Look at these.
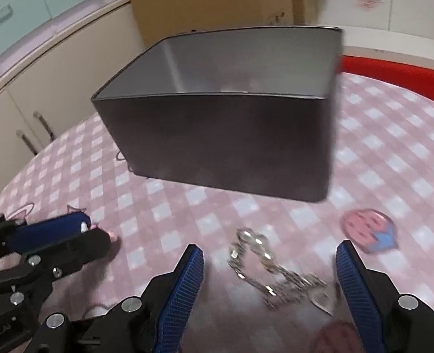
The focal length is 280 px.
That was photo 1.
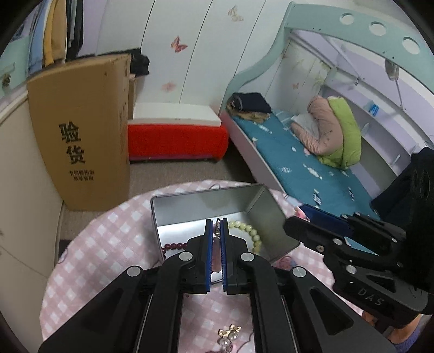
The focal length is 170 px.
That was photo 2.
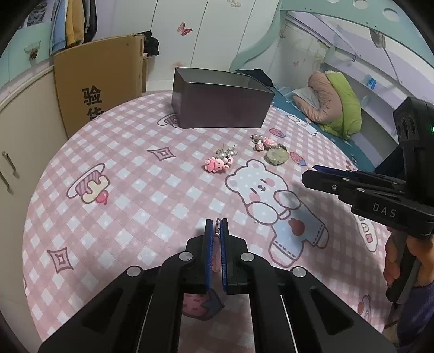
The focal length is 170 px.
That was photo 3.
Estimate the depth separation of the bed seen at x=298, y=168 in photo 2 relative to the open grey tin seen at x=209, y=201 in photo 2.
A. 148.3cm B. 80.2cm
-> B.
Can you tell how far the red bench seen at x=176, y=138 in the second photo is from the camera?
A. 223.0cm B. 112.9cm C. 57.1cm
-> B.
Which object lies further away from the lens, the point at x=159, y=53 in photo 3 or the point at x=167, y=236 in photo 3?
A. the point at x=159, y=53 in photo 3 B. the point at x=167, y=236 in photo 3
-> A.
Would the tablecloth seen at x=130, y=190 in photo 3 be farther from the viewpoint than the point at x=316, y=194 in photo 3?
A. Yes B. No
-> B.
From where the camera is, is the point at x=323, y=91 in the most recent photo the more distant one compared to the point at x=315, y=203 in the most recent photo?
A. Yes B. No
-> A.
